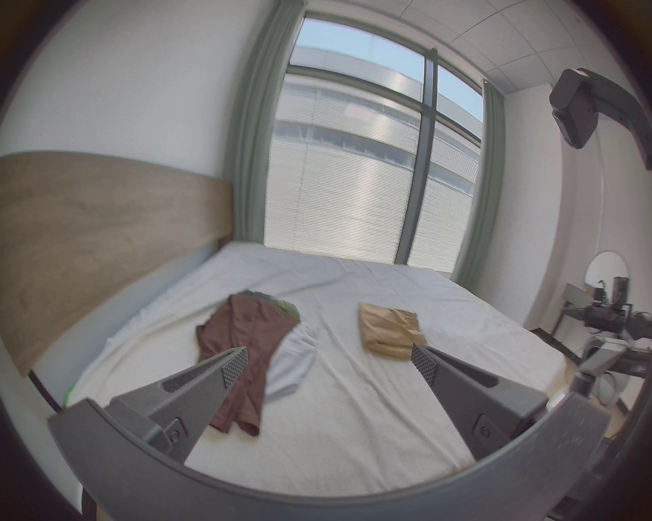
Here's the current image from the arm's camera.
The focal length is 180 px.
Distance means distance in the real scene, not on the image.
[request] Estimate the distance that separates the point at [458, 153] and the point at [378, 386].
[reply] From the point at [458, 153] to the point at [378, 386] it is 2245 mm.
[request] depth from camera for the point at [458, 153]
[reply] In camera coordinates, the point at [458, 153] has a depth of 1437 mm.
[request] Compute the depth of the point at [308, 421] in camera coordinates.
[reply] The point at [308, 421] sits 278 mm from the camera.
